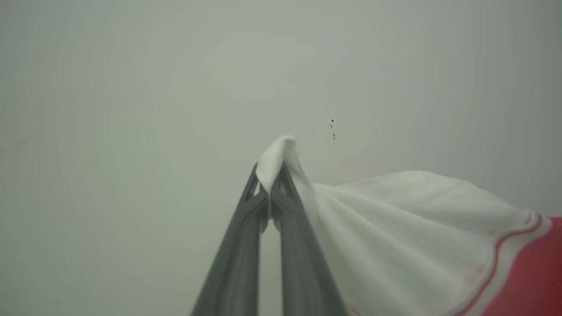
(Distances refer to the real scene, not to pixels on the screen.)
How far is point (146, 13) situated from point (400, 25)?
473mm

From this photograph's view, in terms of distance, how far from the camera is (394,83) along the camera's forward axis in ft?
1.364

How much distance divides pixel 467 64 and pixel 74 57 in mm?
735

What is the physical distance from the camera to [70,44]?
362 millimetres

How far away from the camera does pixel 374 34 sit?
0.409 m

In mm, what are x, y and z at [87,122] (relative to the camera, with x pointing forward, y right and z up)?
(361, -330, 47)

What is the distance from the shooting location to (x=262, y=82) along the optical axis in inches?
15.37

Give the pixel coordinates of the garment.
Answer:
(394, 228)

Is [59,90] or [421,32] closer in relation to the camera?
[59,90]

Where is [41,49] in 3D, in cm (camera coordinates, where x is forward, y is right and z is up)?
(35.3, -41.9, 17.6)

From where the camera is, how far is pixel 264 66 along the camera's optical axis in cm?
39.1

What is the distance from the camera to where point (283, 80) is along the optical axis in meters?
0.394

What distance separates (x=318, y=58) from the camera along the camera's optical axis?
40.2 centimetres

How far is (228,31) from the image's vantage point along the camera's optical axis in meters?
0.388

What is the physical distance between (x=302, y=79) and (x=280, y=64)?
0.156ft

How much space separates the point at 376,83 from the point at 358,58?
59 millimetres
